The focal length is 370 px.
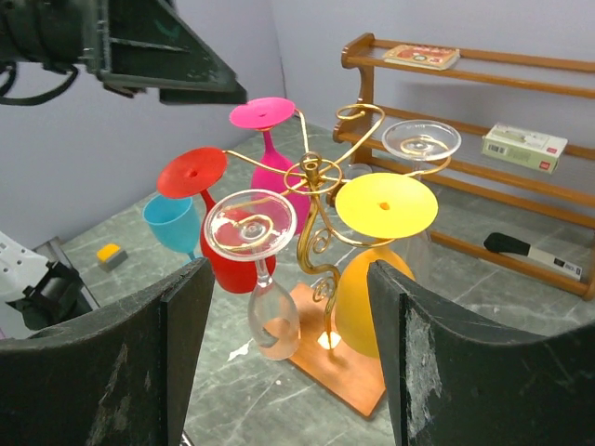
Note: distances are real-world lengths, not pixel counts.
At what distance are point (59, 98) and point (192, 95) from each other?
0.59 m

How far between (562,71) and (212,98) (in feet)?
1.77

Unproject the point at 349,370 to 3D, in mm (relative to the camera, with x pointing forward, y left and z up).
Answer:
(517, -63, -213)

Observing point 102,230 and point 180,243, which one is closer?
point 180,243

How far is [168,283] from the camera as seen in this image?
0.368 feet

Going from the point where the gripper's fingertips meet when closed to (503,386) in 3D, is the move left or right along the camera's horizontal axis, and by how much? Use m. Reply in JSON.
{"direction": "right", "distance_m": 0.033}

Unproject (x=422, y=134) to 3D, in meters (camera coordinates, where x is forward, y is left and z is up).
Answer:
(0.347, -0.112, 0.082)

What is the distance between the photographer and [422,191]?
0.923 ft

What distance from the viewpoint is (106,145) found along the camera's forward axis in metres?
0.81

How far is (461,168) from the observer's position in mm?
599

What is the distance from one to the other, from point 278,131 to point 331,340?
2.261ft

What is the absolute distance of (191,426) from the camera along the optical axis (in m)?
0.50

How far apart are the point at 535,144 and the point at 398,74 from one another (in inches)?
13.12

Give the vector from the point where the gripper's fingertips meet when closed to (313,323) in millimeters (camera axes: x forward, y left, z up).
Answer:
(425, -18, -146)

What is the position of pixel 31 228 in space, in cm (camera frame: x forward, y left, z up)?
(77.0, 58.3, -1.6)

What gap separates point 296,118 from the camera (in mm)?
1122

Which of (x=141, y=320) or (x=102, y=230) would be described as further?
(x=102, y=230)

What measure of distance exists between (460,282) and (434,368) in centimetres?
60.3

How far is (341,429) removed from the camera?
1.564ft

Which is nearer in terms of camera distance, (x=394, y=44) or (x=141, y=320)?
(x=141, y=320)

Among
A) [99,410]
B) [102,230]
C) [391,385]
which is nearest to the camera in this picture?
[99,410]

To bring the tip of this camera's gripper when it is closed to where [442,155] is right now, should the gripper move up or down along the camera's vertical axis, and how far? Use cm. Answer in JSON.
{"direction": "up", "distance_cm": 7.2}

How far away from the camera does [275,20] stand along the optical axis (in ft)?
3.19

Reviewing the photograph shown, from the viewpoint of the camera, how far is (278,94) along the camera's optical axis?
109.8cm

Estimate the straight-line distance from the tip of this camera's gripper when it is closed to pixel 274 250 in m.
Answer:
0.11

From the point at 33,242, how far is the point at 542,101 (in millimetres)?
1039

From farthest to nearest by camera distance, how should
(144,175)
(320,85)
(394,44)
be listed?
(320,85) → (144,175) → (394,44)
